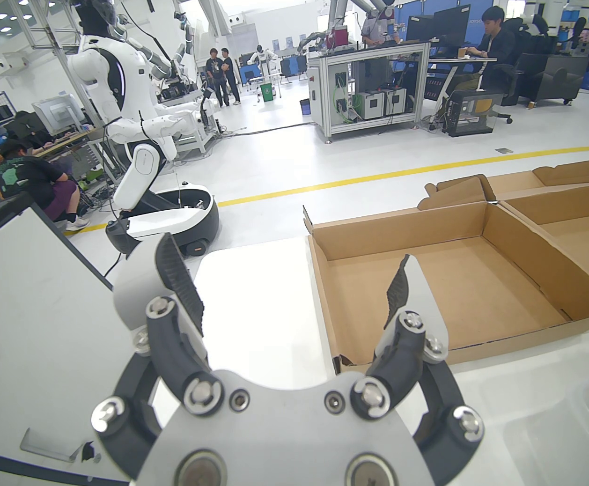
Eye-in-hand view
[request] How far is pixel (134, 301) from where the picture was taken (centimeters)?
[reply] 8 cm
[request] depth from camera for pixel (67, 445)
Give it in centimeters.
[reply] 35 cm
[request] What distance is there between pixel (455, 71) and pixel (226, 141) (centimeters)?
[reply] 322 cm
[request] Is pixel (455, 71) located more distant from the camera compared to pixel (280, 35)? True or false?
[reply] false
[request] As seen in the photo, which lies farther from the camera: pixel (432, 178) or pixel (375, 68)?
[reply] pixel (375, 68)
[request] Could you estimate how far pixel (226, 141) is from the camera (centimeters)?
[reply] 369 cm
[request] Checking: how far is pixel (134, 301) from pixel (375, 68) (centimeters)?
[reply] 376 cm
